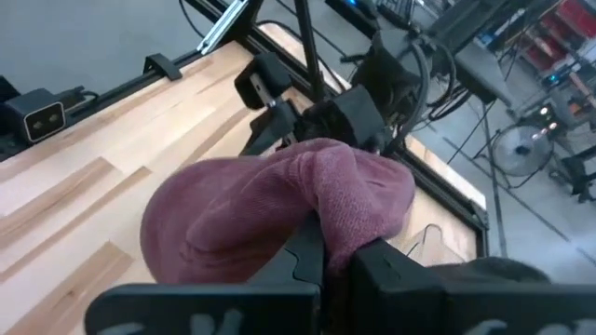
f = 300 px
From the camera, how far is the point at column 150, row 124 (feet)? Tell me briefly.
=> 1.5 feet or so.
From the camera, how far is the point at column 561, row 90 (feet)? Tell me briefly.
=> 12.7 feet or so.
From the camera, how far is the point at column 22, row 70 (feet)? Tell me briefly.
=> 4.2 feet or so.
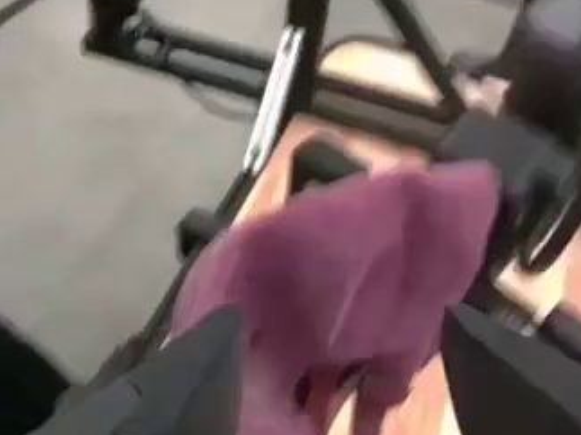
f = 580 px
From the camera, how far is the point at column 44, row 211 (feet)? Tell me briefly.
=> 5.5 feet or so.
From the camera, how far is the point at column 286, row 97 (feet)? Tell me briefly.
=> 2.1 feet or so.
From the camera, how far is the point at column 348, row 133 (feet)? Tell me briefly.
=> 2.2 feet or so.
